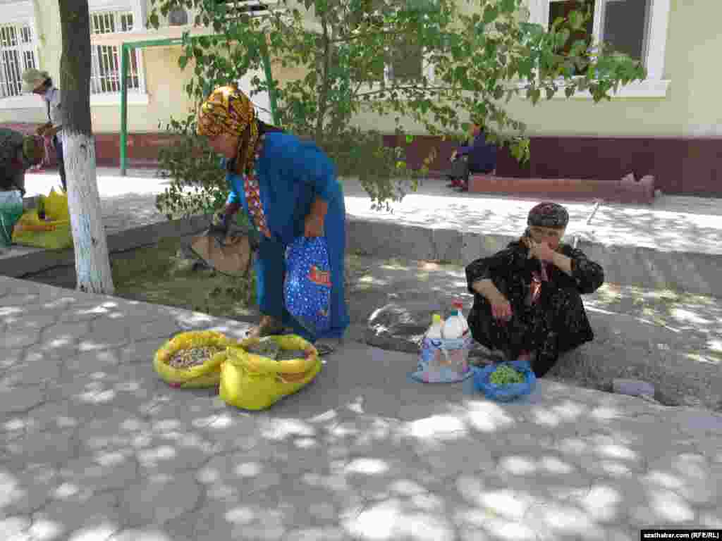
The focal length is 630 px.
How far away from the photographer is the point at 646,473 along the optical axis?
2295mm

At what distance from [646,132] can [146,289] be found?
20.5 feet

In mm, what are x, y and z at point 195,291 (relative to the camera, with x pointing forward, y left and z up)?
(5273, 1373, -173)

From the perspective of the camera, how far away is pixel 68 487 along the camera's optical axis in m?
2.33

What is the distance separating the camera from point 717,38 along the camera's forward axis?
24.1 ft

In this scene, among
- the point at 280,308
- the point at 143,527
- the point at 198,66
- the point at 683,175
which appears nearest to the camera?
the point at 143,527

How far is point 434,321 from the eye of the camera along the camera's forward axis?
3029mm

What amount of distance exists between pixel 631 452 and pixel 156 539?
174 centimetres

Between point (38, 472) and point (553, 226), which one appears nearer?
point (38, 472)

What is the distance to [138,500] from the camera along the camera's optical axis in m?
2.25

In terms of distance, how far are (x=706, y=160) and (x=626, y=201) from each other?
3.61 ft

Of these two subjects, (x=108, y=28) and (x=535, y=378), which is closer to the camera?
(x=535, y=378)

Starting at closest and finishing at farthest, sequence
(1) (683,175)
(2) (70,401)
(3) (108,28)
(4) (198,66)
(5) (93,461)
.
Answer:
(5) (93,461), (2) (70,401), (4) (198,66), (1) (683,175), (3) (108,28)

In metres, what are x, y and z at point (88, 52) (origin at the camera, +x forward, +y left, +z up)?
(4.25, 1.83, 1.46)

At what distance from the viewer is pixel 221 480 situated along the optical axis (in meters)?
2.35

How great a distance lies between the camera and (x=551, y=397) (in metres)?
2.85

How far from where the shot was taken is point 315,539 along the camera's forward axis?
203 centimetres

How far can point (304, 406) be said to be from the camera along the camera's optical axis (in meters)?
2.88

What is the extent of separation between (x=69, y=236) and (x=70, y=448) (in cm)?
340

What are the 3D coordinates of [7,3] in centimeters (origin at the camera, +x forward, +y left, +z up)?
(1326, 738, 559)

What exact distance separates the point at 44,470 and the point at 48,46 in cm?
1287

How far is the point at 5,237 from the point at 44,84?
2161 millimetres

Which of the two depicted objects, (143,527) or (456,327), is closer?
(143,527)
